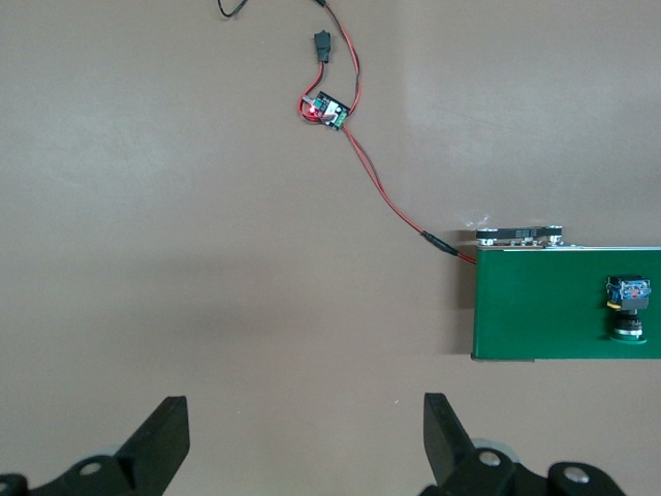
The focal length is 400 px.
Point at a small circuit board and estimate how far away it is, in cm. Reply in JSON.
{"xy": [332, 111], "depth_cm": 54.9}
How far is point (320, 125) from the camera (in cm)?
56.3
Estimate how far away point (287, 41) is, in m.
0.55
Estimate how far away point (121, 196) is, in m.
0.59
